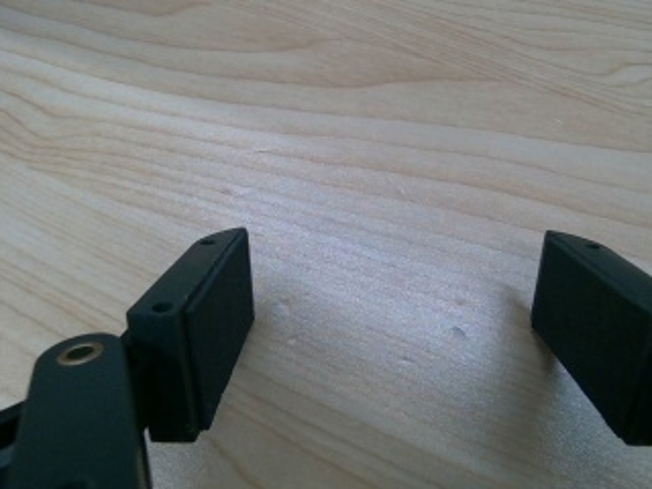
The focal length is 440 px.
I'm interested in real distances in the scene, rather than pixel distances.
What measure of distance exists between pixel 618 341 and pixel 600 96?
100 millimetres

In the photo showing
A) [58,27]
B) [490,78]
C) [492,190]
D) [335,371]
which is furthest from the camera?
[58,27]

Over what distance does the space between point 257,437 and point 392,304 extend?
0.041 metres

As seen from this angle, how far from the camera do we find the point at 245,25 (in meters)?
0.157

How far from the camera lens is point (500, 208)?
0.115m

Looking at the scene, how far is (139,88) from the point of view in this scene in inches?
5.67

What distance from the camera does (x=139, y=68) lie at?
5.86 inches

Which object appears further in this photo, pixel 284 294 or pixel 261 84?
pixel 261 84

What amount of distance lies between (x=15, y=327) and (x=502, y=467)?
113 millimetres

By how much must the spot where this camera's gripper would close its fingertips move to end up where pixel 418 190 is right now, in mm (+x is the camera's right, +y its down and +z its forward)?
(9, -23, 8)

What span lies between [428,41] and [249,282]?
0.105 metres

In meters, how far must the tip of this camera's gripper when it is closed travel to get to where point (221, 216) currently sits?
0.048

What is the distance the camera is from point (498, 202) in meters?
0.116

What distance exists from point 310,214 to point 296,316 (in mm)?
28

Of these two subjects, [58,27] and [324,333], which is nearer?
[324,333]

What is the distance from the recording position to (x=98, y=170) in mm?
129

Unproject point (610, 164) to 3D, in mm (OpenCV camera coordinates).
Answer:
(82, -23, 121)

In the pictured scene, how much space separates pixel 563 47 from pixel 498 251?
3.37 inches

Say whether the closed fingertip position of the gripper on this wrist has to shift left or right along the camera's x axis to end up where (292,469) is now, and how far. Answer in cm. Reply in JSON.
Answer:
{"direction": "left", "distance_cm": 2.4}

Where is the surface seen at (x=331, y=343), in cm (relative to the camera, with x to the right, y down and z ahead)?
(0.1, 2.3, 10.1)

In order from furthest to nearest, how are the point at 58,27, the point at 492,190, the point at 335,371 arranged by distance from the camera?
the point at 58,27 > the point at 492,190 > the point at 335,371

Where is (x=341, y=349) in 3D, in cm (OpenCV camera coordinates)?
(0.4, 2.4, 10.0)

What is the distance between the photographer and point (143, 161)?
13.0 cm

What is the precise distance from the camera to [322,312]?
105 mm

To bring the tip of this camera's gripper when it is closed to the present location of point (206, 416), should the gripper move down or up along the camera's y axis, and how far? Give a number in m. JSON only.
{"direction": "down", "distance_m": 0.019}

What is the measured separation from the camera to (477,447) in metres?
0.089

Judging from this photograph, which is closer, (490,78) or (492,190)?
(492,190)
